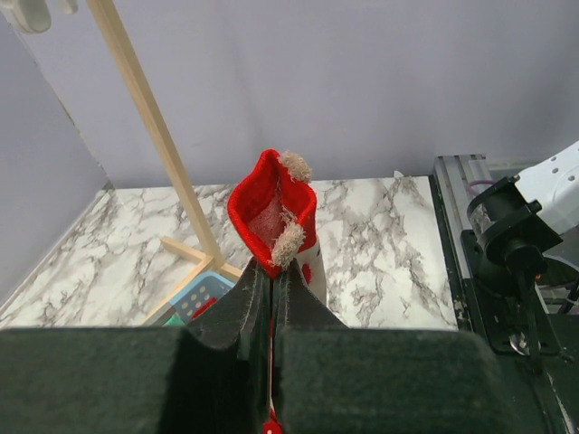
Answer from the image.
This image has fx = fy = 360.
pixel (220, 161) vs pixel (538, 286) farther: pixel (220, 161)
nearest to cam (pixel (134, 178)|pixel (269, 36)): pixel (269, 36)
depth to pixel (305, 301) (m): 0.095
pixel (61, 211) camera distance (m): 0.728
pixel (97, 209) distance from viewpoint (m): 0.773
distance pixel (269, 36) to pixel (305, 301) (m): 0.587
